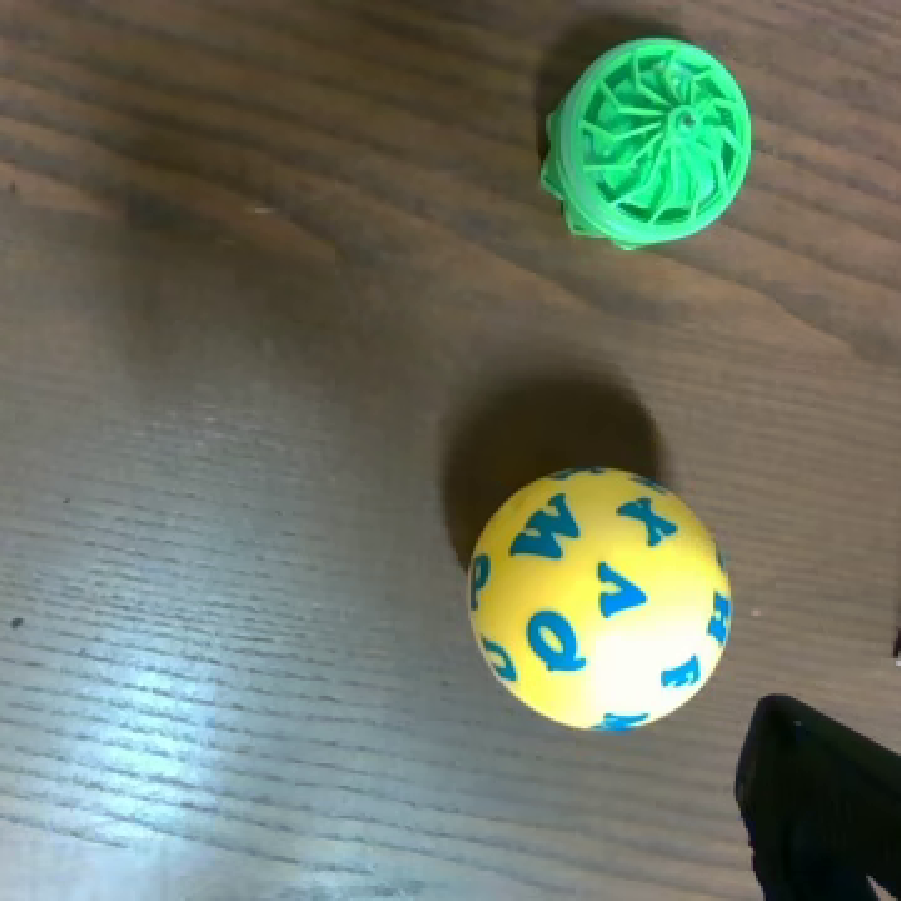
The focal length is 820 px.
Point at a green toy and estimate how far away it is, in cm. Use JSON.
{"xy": [649, 126], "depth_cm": 20.5}
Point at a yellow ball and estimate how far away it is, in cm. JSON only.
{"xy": [599, 584], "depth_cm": 18.2}
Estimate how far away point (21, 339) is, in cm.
22.2
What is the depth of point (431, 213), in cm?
23.0
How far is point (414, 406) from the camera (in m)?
0.23
